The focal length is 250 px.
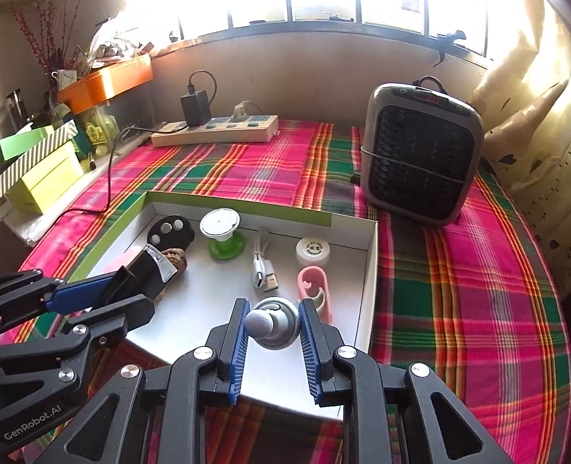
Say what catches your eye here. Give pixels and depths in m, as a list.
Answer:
- small grey round gadget [275, 324]: 0.098 m

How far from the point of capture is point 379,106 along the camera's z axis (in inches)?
7.38

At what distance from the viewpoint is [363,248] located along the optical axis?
0.207m

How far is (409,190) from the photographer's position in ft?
0.701

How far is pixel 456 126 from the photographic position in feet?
0.511

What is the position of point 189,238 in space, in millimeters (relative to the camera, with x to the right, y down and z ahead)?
(-89, 6, 215)

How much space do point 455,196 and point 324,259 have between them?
0.142 m

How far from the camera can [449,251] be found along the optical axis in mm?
207

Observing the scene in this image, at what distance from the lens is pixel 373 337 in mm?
156

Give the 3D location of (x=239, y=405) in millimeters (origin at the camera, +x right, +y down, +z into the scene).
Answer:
(-28, 109, 125)

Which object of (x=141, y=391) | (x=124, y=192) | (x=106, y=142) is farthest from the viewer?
(x=106, y=142)

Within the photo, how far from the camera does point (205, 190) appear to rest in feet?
0.957

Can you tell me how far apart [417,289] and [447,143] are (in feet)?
0.423

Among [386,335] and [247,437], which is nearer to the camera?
[247,437]

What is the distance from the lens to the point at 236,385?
0.230 ft

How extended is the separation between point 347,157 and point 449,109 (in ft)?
0.649

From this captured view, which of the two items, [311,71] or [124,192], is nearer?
[124,192]
